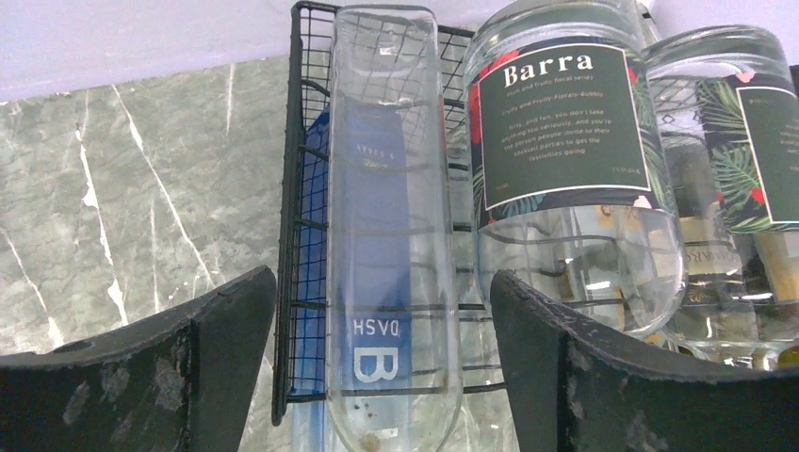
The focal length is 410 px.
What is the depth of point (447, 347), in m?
0.162
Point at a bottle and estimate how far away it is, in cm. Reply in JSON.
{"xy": [575, 221], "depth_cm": 15.4}
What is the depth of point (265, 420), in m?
0.280
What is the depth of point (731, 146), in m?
0.184
